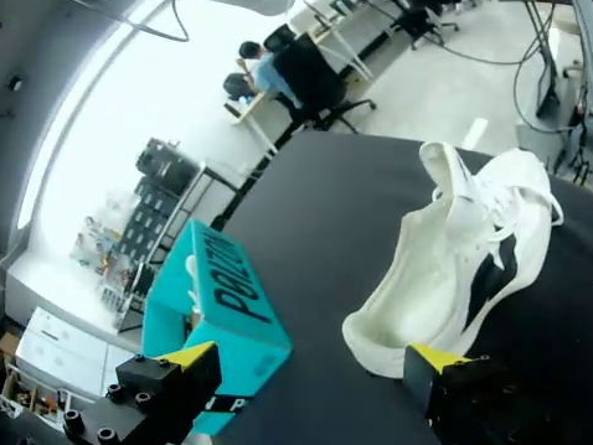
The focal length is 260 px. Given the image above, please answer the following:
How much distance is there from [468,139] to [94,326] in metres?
4.01

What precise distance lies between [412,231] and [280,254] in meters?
0.36

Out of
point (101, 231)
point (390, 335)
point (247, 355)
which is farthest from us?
point (101, 231)

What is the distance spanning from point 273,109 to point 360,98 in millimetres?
1035

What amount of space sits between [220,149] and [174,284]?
8.307 feet

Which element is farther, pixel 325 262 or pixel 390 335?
pixel 325 262

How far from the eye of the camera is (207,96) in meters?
2.64

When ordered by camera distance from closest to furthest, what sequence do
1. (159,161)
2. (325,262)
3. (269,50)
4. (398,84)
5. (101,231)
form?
1. (325,262)
2. (269,50)
3. (398,84)
4. (159,161)
5. (101,231)

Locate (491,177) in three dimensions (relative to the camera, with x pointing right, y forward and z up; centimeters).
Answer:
(19.4, 20.8, 5.0)

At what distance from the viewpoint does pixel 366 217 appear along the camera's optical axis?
1.347ft

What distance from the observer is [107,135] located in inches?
91.19

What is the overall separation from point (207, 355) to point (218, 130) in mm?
3088

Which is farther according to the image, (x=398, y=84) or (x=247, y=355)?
(x=398, y=84)

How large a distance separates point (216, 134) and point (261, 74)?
1140 mm

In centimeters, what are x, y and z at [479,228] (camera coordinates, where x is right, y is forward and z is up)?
(13.4, 15.9, -0.2)

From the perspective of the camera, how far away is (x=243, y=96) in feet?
8.61

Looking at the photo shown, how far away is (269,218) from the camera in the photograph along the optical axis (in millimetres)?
660

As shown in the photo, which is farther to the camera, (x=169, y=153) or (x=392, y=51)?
(x=392, y=51)

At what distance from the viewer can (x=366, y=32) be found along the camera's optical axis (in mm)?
2940

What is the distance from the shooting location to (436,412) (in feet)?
0.20

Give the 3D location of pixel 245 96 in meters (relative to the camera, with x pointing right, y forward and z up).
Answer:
(-0.581, 2.627, 1.405)

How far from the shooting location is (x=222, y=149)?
115.09 inches

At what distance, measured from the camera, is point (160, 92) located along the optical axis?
2.41m
